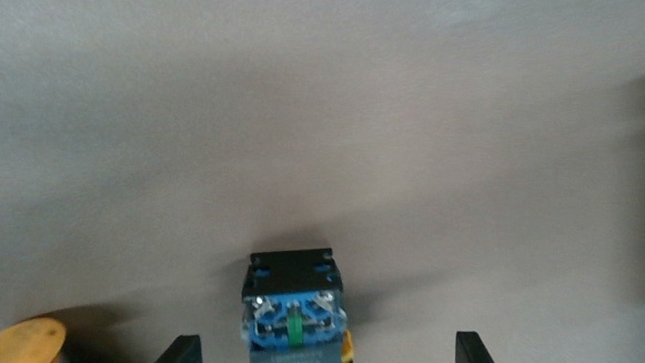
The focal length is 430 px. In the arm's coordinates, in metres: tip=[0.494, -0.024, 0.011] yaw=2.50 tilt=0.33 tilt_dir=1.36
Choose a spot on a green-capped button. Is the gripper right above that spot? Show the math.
Green-capped button: at (293, 342)
Going straight down, the gripper lands at: (331, 342)
Error right in the image ≈ -0.014 m
Error up in the image ≈ 0.007 m
Image right, in the arm's axes = (cos(yaw), sin(yaw)) = (cos(2.50), sin(2.50)) = (-0.801, 0.598)
Image up, in the arm's axes = (-sin(yaw), cos(yaw)) = (-0.598, -0.801)
Move = error right * image right + error up * image up = -0.014 * (-0.801, 0.598) + 0.007 * (-0.598, -0.801) = (0.007, -0.014) m
Goal = tip + move = (0.494, -0.024) + (0.007, -0.014) = (0.501, -0.038) m
Distance to move = sqrt(0.007^2 + (-0.014)^2) = 0.016 m
Lined up (within 0.02 m)? 0.016 < 0.02, so yes
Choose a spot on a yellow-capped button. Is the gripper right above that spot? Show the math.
Yellow-capped button: at (31, 362)
Going straight down, the gripper lands at: (331, 342)
Error right in the image ≈ -0.102 m
Error up in the image ≈ 0.010 m (as if seen from straight overhead; perspective puts the point's pixel below the landing spot)
Image right, in the arm's axes = (cos(yaw), sin(yaw)) = (cos(2.50), sin(2.50)) = (-0.801, 0.598)
Image up, in the arm's axes = (-sin(yaw), cos(yaw)) = (-0.598, -0.801)
Move = error right * image right + error up * image up = -0.102 * (-0.801, 0.598) + 0.010 * (-0.598, -0.801) = (0.076, -0.069) m
Goal = tip + move = (0.494, -0.024) + (0.076, -0.069) = (0.570, -0.093) m
Distance to move = sqrt(0.076^2 + (-0.069)^2) = 0.103 m
Lined up (within 0.02 m)? 0.103 >= 0.02, so no
